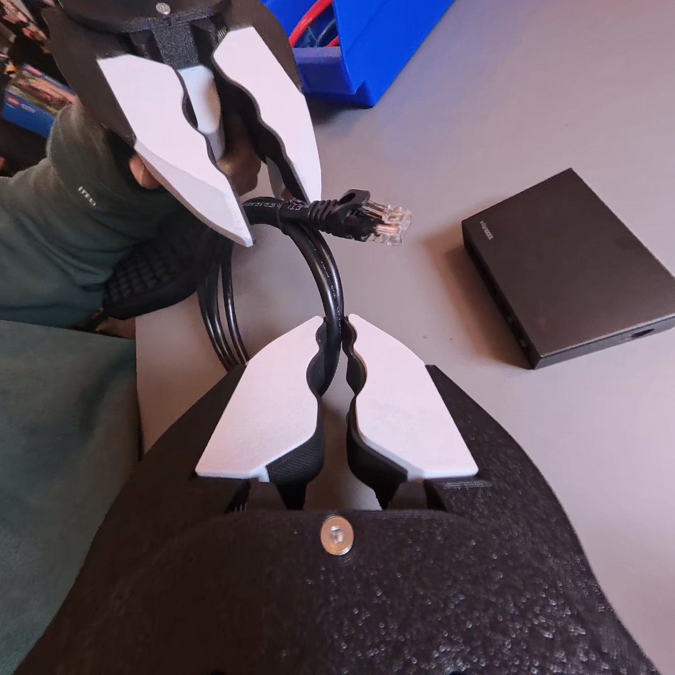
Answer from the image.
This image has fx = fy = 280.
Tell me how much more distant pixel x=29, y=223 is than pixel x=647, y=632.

178 mm

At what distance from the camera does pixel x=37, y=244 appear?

287 mm

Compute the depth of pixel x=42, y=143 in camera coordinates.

796 mm

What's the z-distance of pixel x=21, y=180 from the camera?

274 mm

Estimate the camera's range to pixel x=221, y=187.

112 mm

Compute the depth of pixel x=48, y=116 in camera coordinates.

771 mm

